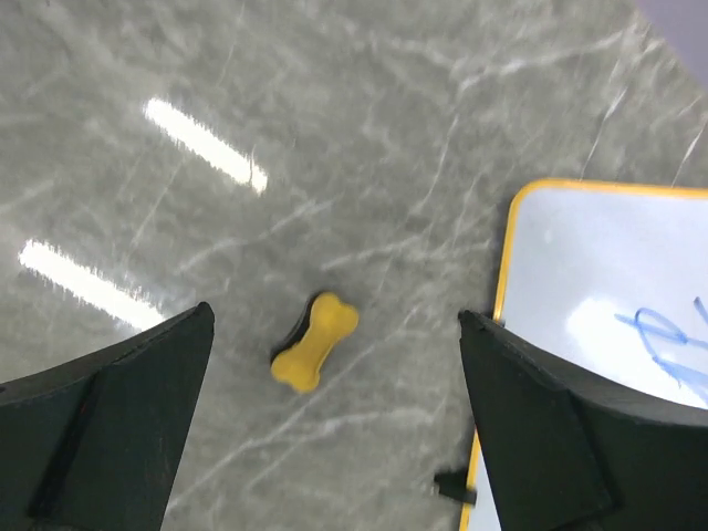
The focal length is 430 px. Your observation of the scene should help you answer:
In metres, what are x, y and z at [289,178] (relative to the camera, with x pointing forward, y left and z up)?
(0.313, 0.045, 0.065)

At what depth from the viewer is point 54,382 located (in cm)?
7.9

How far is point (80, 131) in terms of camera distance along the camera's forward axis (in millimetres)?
274

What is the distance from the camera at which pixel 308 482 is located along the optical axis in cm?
35.4

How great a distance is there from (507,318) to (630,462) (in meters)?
0.291

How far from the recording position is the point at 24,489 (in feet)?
0.219

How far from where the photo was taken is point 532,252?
33.3 centimetres

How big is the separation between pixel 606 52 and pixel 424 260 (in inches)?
9.44

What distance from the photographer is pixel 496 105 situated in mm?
346

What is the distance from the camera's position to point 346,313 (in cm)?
31.9

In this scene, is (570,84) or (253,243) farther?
(570,84)

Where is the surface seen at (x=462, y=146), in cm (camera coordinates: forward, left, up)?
(34.4, -8.8, 9.7)

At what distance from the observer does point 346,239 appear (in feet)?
1.085

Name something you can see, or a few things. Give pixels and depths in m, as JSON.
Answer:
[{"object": "dark underside", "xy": [299, 328], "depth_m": 0.331}, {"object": "grey marbled tabletop", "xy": [333, 134], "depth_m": 0.316}]

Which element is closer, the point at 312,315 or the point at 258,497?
the point at 312,315

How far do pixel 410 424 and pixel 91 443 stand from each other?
0.322m

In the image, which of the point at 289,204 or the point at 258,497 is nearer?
the point at 289,204

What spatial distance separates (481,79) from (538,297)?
17.7 cm
